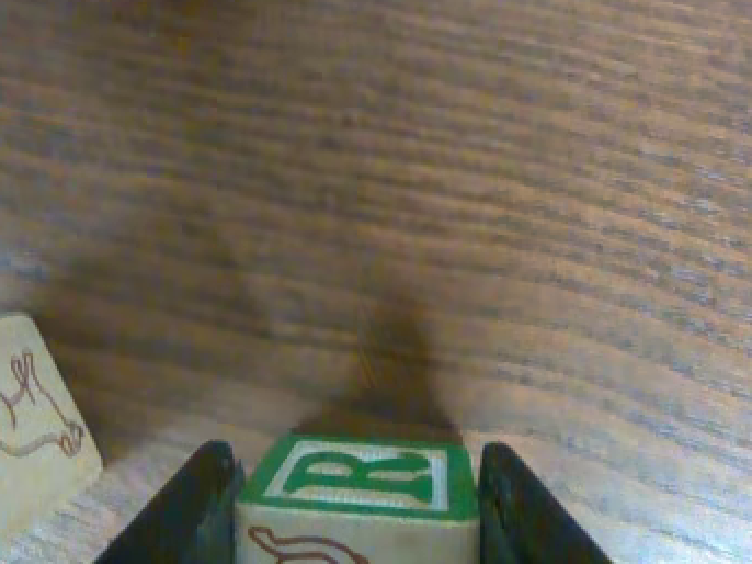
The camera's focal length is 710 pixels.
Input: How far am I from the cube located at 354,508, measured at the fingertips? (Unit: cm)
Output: 1.3 cm.
